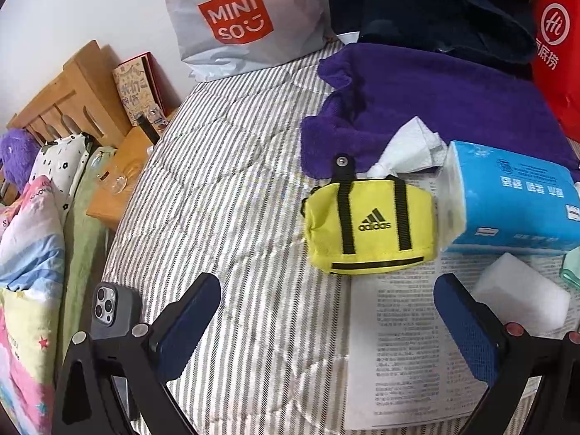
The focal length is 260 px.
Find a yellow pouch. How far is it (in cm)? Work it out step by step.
Position in the image: (369, 231)
Endpoints: (303, 218), (435, 209)
Size in the image = sqrt((435 - 303)^2 + (218 - 209)^2) = 132 px
Physical size: about 10.7 cm
Depth = focal length * physical size / size in the image = 260 * 10.7 / 132 = 21.1 cm
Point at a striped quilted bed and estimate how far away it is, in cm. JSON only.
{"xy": [232, 204], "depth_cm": 24.4}
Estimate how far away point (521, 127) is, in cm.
28.3
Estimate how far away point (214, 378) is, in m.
0.159
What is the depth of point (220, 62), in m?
0.345
